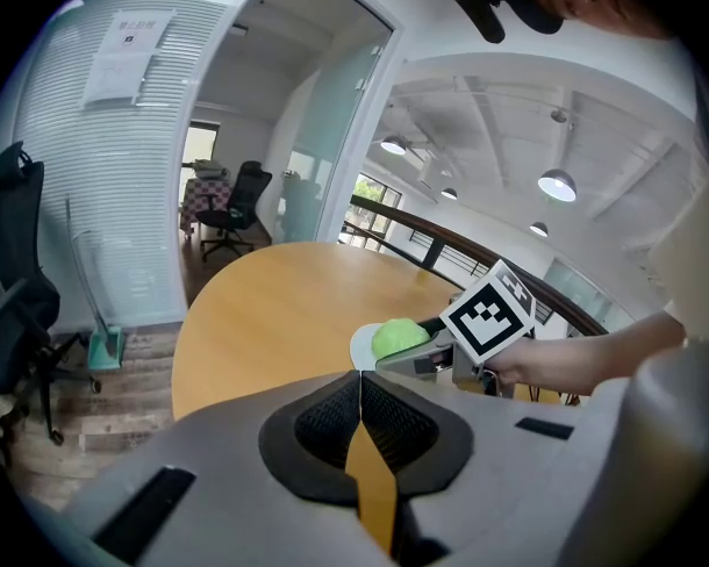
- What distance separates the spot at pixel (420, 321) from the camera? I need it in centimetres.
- 40.8 cm.
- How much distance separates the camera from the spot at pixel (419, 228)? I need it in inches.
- 37.2 in.
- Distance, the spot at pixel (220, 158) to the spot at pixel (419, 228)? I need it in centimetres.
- 406.5 cm.
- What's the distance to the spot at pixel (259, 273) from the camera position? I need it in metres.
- 0.380 m.
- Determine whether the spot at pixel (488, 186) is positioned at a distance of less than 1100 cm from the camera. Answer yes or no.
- Yes.
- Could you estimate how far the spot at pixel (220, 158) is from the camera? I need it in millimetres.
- 2563 mm.
